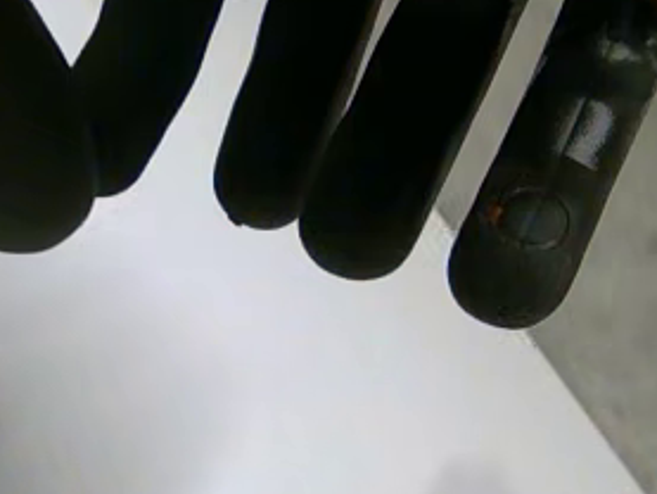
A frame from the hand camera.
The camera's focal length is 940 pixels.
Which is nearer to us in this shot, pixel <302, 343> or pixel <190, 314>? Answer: pixel <190, 314>
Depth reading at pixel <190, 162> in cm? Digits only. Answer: 42.4
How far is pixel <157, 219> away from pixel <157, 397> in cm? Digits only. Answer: 9.1
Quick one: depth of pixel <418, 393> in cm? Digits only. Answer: 47.4
